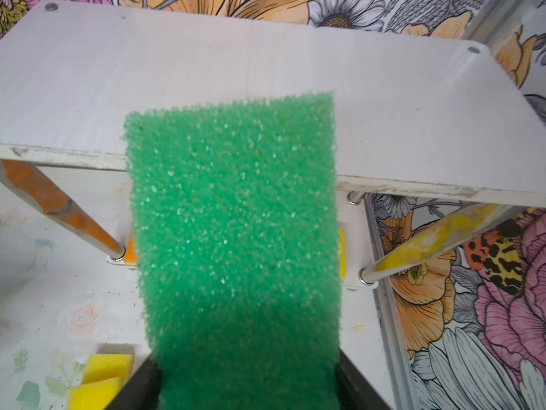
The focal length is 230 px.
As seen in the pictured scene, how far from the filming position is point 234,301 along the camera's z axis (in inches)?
2.90

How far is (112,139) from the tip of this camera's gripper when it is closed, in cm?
15.9

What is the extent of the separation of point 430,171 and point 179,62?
225 millimetres

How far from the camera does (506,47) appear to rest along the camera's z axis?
36.8 cm

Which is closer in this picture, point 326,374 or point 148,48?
point 326,374

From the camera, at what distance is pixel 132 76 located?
0.191 m

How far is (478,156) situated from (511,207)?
7.1cm

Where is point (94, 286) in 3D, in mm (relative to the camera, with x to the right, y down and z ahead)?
(-354, 150, 411)

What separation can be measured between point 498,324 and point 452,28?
40.3 cm

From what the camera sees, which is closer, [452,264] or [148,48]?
[148,48]

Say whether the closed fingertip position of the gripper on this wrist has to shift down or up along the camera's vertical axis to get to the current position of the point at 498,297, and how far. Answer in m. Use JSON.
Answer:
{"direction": "down", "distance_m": 0.065}

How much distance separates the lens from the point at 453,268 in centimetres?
41.9

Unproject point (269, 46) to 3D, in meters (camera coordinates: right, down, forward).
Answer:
(-0.005, -0.148, 0.238)

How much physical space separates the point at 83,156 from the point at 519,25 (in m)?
0.535

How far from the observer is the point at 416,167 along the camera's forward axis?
182 mm

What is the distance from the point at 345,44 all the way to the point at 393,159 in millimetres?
144

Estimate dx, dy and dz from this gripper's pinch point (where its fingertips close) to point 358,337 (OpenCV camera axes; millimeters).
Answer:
(172, 185, 363)

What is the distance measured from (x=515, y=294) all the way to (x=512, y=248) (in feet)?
0.179

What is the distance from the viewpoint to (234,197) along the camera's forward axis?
7.3cm

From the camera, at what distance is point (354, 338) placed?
0.454 metres

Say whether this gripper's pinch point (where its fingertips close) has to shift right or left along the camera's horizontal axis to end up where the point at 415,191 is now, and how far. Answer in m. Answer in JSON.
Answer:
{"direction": "right", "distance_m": 0.115}

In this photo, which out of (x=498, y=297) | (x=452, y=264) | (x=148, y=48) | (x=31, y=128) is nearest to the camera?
(x=31, y=128)

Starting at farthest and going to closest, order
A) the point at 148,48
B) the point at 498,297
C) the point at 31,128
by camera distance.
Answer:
the point at 498,297, the point at 148,48, the point at 31,128

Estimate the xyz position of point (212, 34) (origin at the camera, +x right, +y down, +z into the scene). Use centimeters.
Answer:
(-6.3, -16.1, 23.5)

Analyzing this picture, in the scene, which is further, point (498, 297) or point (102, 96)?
point (498, 297)

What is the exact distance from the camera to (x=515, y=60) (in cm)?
35.6

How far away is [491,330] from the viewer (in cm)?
35.5
